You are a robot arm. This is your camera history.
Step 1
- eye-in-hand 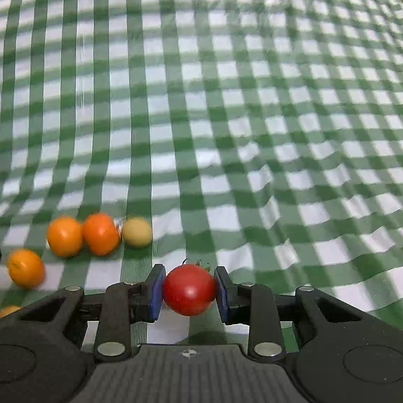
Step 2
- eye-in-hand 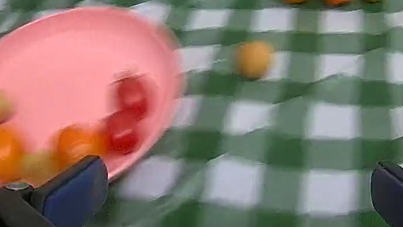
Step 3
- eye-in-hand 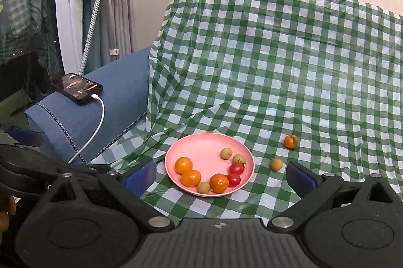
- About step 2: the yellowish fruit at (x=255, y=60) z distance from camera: 334 mm.
